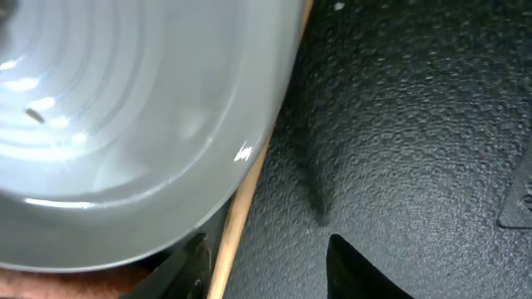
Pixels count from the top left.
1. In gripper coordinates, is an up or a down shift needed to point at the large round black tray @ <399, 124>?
Up.
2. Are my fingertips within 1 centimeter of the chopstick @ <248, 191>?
Nope.
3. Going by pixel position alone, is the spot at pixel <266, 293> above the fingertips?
Nope.
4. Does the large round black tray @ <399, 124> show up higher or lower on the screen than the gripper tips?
Higher.
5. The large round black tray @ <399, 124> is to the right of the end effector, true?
Yep.
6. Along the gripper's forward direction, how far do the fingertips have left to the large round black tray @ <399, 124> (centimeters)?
Approximately 1.0 centimeters.
